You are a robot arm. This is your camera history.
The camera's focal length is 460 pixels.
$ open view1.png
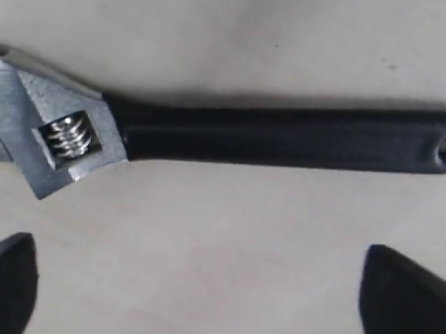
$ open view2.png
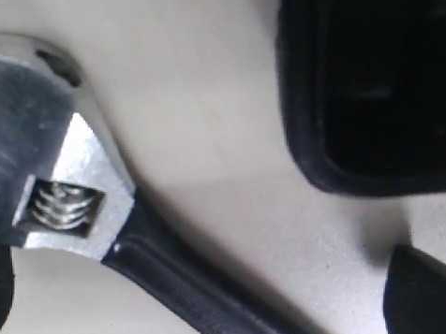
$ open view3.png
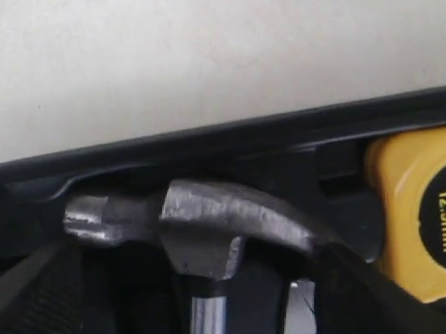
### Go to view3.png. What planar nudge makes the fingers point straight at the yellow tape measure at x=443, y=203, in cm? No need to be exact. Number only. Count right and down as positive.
8, -1

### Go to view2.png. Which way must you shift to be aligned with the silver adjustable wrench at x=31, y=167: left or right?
left

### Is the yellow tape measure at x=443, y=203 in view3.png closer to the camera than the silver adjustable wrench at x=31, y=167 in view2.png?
no

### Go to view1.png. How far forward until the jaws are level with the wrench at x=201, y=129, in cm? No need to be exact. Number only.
4

